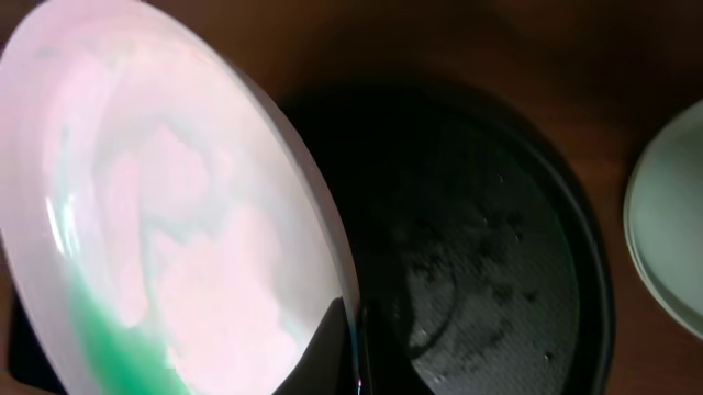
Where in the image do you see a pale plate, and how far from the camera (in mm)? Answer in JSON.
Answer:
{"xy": [670, 229], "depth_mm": 251}

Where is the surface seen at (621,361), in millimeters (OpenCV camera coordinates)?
(201, 122, 260)

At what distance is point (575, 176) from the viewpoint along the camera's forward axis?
0.275m

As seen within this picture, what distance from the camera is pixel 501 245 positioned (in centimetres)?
28.6

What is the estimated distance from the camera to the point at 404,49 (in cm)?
31.6

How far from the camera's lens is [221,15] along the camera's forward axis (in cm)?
37.3

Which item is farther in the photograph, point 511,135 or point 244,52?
point 244,52

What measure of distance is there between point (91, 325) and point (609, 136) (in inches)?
13.43

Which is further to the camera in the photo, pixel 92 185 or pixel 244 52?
pixel 244 52

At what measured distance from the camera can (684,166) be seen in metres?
0.248

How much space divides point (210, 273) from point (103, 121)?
61 mm

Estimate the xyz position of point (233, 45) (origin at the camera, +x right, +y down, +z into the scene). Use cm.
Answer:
(-11.9, -15.6, 36.7)

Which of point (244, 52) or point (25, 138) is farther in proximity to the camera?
point (244, 52)

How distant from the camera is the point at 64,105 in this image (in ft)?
0.379

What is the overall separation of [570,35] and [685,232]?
0.168m

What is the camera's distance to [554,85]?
282 millimetres

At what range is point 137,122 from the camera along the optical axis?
0.371ft

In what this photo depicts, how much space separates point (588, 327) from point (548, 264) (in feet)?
0.170

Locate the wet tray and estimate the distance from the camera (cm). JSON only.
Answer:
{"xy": [472, 252], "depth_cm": 29.2}
